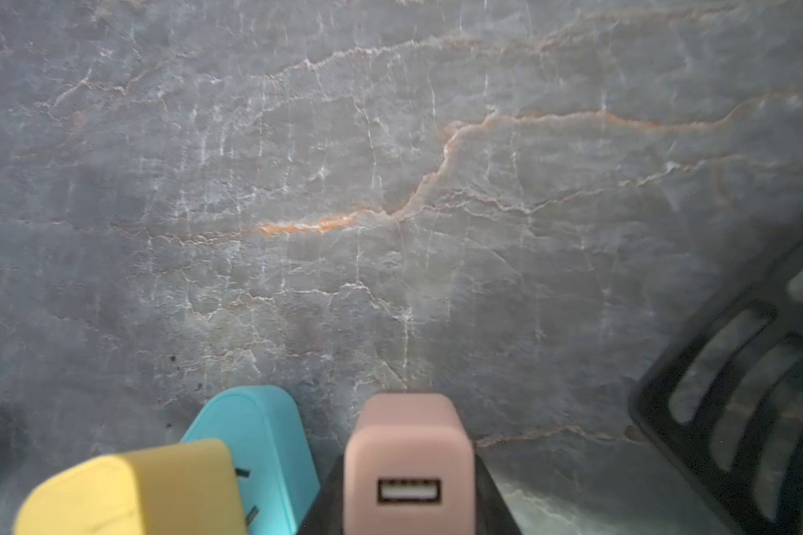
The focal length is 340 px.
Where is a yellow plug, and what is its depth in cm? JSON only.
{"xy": [131, 526], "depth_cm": 7.4}
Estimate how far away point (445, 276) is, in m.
0.137
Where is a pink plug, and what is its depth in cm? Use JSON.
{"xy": [407, 494], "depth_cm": 6.8}
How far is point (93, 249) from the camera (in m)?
0.201
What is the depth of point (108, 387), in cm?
18.0
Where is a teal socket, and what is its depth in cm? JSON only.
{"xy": [257, 436], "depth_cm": 11.7}
